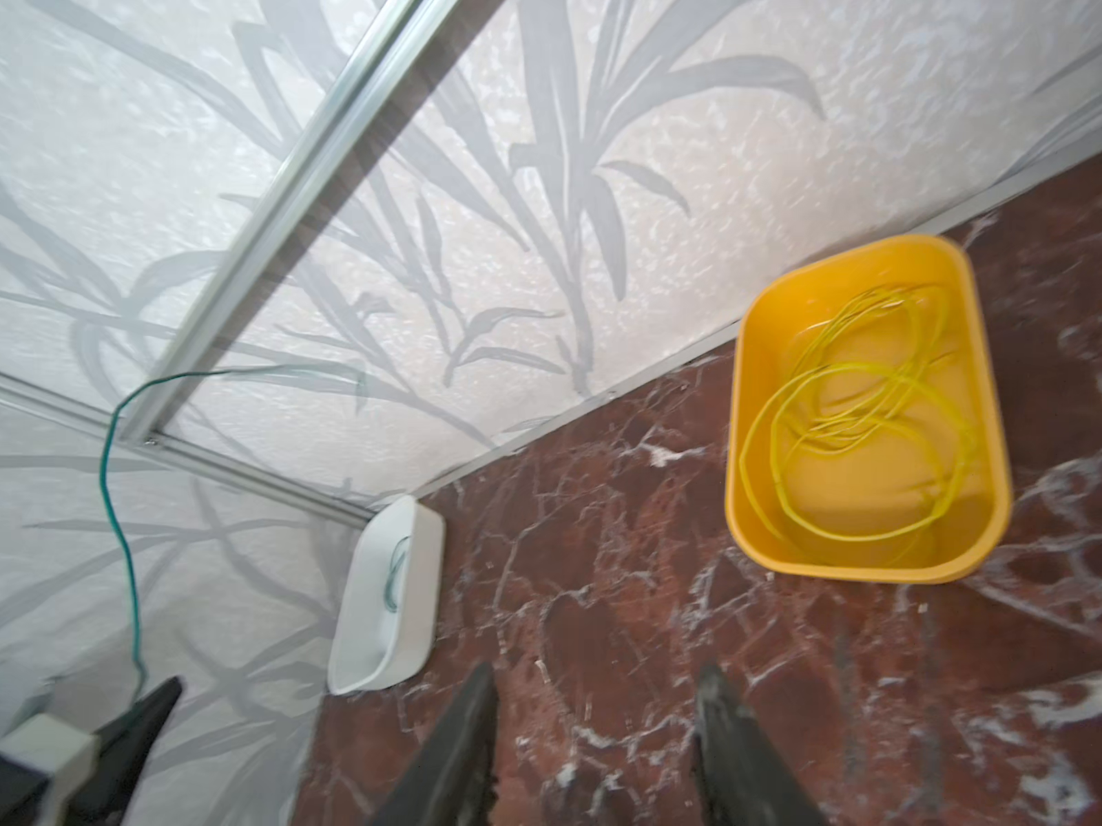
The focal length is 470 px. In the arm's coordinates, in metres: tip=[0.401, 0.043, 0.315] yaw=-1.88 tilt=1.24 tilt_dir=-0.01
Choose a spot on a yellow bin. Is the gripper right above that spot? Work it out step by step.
Yellow bin: pixel (856, 491)
Where the gripper would land: (921, 758)
Error right in the image ≈ 0.020 m, ignoring height (the point only appears left of the landing spot because of the viewpoint)
Error up in the image ≈ 0.158 m
Image right, in the arm's axes = (cos(yaw), sin(yaw)) = (cos(-1.88), sin(-1.88)) = (-0.304, -0.953)
Image up, in the arm's axes = (-sin(yaw), cos(yaw)) = (0.953, -0.304)
Move = error right × image right + error up × image up = 0.020 × (-0.304, -0.953) + 0.158 × (0.953, -0.304) = (0.144, -0.067) m
New position = tip + move = (0.401, 0.043) + (0.144, -0.067) = (0.545, -0.024) m
Length of the move = √(0.144² + (-0.067)²) = 0.159 m
Lined up (within 0.02 m)? 0.159 ≥ 0.02, so no
